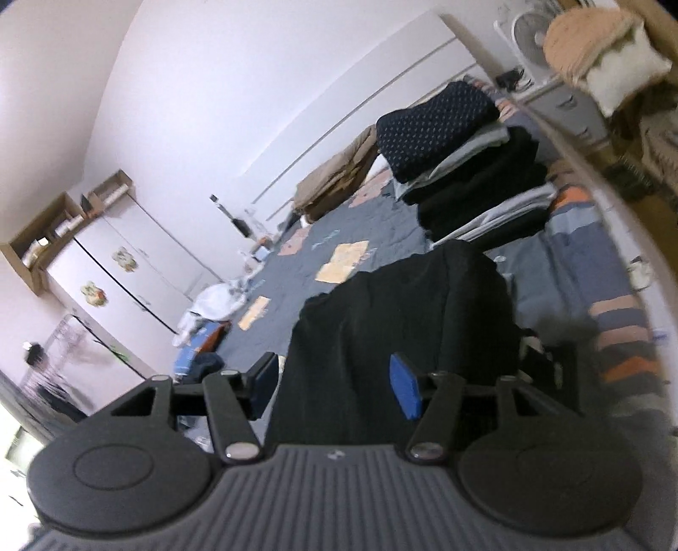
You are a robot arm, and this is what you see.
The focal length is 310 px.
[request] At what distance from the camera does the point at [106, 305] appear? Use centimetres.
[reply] About 216.4 centimetres
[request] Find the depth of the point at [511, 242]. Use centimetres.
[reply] About 49.0 centimetres
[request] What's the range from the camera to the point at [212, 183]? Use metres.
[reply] About 2.269 metres
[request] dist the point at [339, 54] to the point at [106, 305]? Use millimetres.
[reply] About 2549 millimetres
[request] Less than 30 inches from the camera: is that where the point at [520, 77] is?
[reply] No
